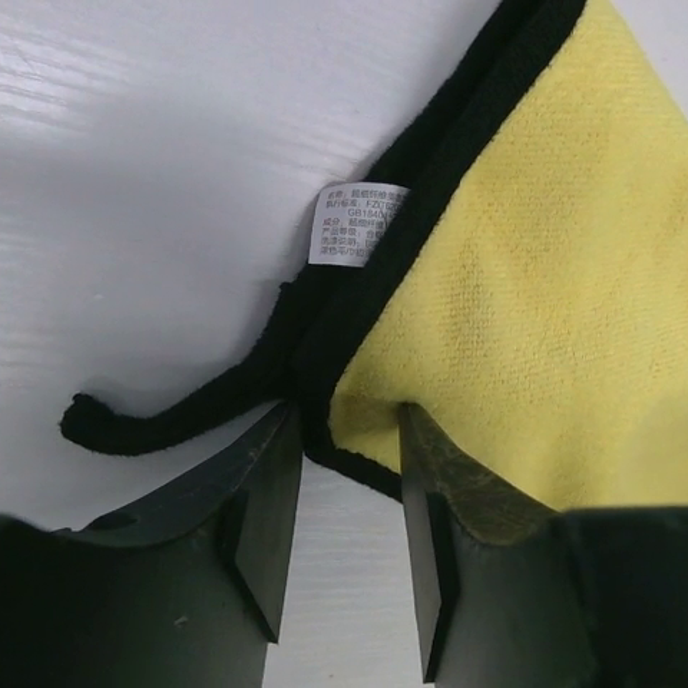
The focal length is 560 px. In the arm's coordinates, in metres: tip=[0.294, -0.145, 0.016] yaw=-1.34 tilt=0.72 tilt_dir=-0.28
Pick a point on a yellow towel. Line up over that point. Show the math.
Yellow towel: pixel (595, 318)
Where the gripper would land: (350, 413)
Gap right in the picture ≈ 0.073 m
Gap up in the picture ≈ 0.021 m
Picture right, in the arm's axes = (cos(yaw), sin(yaw)) = (cos(-1.34), sin(-1.34)) = (0.229, -0.973)
Picture up, in the arm's axes = (-sin(yaw), cos(yaw)) = (0.973, 0.229)
Move = gap right × picture right + gap up × picture up = 0.073 × (0.229, -0.973) + 0.021 × (0.973, 0.229) = (0.037, -0.066) m
Target = tip + move = (0.294, -0.145) + (0.037, -0.066) = (0.331, -0.211) m
Length of the move = √(0.037² + (-0.066)²) = 0.076 m
Already lined up (within 0.02 m)? 0.076 ≥ 0.02, so no
